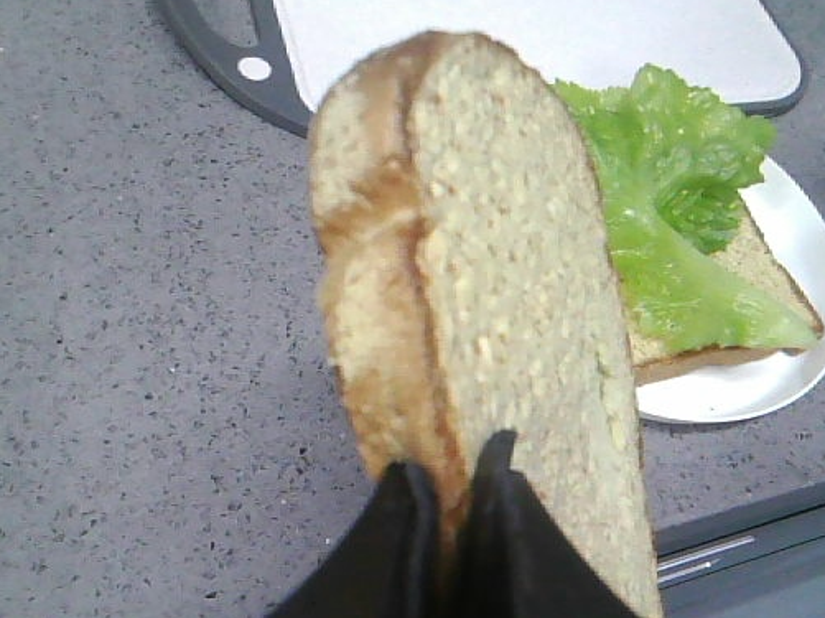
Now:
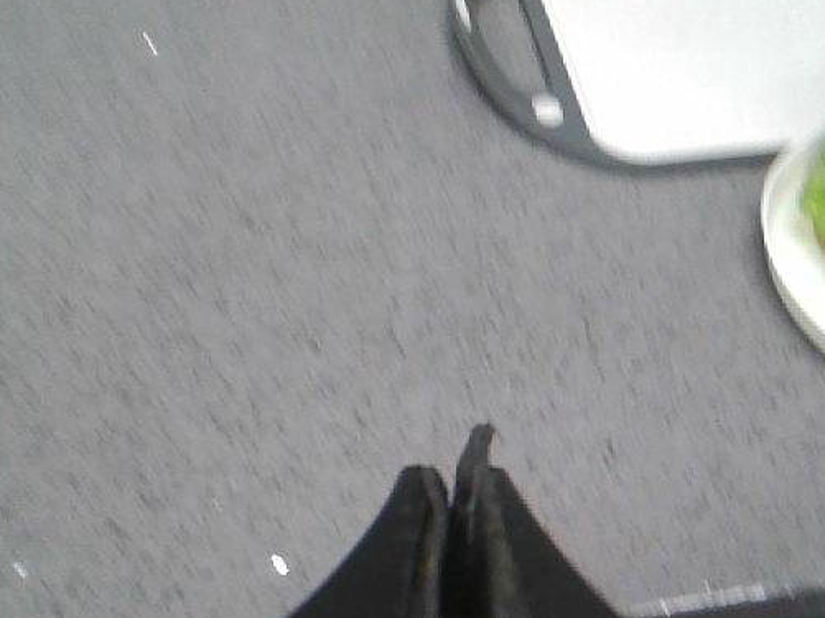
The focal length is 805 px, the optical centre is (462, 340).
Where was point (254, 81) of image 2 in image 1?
out of view
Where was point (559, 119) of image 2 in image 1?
[266, 80]
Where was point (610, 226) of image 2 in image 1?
hidden
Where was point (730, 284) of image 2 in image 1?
hidden
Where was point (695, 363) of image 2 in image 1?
hidden
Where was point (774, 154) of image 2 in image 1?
hidden
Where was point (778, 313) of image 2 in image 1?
hidden
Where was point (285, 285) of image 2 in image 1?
out of view
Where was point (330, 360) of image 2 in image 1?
out of view
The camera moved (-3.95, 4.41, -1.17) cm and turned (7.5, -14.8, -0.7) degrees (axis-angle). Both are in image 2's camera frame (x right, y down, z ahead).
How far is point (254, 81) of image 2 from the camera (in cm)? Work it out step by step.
Same point in image 1: out of view, so can't triangulate
Depth by eye ≈ 45.6 cm
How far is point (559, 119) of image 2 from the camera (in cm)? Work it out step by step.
Same point in image 1: (266, 80)
Lens distortion: small
Without the rotation = (266, 80) rotated by (-7.5, 14.8, 0.7) degrees = (483, 197)
Disparity in y = 197 − 119 = 78 px
Pixels from centre = 197 − 340 = -143 px
Depth = (focal length × move down − pixels from centre × move ahead) / disparity = (805 × 4.41 − (-143) × (-1.17)) / 78 = (3550.05 − 167.31) / 78 = 3382.74 / 78 = 43.4 cm
